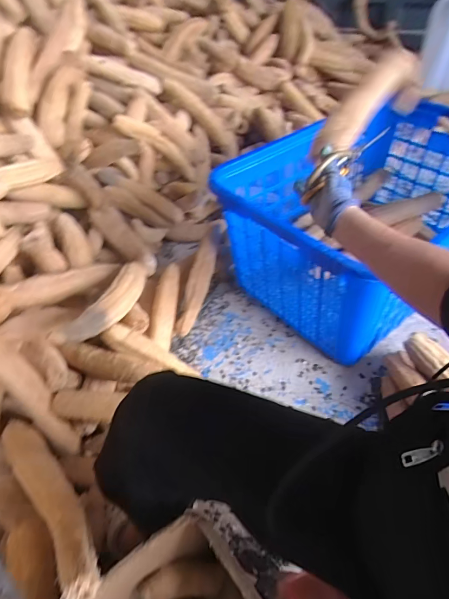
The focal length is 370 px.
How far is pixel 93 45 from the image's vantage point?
1740mm

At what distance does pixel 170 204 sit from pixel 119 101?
595 mm

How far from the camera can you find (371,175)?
1.389 m

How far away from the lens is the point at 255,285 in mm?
1176

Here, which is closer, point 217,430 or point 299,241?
point 217,430

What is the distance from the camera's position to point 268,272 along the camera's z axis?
3.508ft

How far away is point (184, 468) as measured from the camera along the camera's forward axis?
500 mm

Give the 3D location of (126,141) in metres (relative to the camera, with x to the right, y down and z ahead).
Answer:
(-0.353, -0.568, 1.348)

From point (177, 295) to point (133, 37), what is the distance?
1.464 metres

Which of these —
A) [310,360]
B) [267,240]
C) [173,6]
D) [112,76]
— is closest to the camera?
[267,240]

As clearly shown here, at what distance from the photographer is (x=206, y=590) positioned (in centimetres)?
58.4

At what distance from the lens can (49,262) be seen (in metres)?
1.082

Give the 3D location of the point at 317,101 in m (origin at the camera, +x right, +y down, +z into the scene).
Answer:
(0.499, -1.063, 2.005)

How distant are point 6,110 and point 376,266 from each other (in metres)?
1.458

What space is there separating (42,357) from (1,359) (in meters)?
0.105

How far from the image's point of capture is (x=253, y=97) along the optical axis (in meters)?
1.896

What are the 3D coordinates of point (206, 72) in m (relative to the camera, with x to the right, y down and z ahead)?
(-0.097, -1.212, 2.000)

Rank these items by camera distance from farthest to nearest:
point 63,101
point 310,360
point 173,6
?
point 173,6
point 63,101
point 310,360

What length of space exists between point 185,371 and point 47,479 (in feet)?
1.128

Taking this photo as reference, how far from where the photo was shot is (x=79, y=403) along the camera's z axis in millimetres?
786

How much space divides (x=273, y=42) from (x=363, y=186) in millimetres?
1132

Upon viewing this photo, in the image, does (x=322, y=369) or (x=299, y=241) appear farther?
(x=322, y=369)

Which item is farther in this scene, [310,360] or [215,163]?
[215,163]
